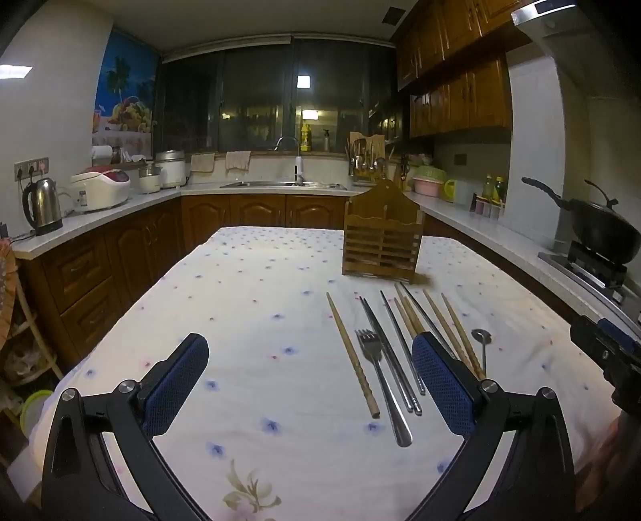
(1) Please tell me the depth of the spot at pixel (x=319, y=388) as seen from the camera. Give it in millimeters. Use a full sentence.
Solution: The spot at pixel (x=319, y=388) lies at roughly 222 millimeters from the camera.
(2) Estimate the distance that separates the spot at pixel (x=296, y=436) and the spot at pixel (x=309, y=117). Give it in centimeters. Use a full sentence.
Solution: A string stretched from the spot at pixel (x=296, y=436) to the spot at pixel (x=309, y=117) would measure 219.0 centimeters.
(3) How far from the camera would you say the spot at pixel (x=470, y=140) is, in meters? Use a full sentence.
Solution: The camera is separated from the spot at pixel (x=470, y=140) by 1.253 meters.
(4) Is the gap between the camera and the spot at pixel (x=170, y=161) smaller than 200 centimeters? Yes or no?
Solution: yes
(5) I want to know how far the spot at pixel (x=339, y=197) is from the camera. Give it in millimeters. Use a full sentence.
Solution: The camera is separated from the spot at pixel (x=339, y=197) by 1427 millimeters.
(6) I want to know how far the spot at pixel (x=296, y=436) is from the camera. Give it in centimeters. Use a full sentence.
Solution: The distance between the lens and the spot at pixel (x=296, y=436) is 17.1 centimeters.
